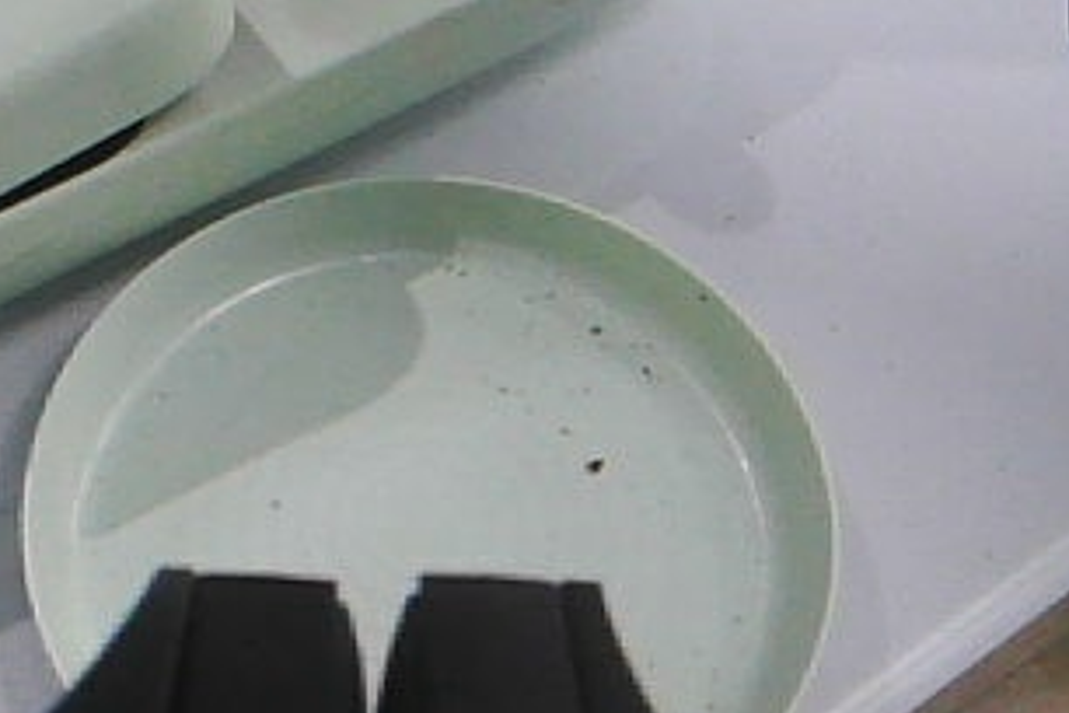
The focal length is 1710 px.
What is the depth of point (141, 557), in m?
0.396
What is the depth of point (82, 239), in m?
0.406
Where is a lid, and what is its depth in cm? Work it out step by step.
Position in the image: (372, 386)
Edge pixels: (55, 393), (830, 524)
Size in pixels = sqrt((830 - 55)^2 + (524 - 393)^2) = 786 px
Physical size ≈ 18.4 cm
Distance from the camera = focal length * physical size / size in pixels = 1710 * 18.4 / 786 = 40.0 cm
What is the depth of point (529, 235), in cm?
44.5
